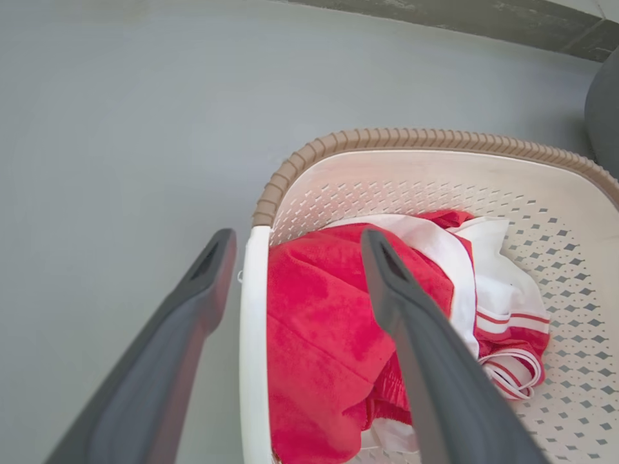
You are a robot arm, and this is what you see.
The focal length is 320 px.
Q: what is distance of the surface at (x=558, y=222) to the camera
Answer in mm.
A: 238 mm
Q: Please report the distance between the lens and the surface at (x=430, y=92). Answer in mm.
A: 360 mm
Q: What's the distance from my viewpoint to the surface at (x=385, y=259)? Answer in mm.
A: 88 mm
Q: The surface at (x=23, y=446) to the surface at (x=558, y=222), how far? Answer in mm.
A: 415 mm
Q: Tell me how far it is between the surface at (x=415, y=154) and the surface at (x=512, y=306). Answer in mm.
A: 153 mm
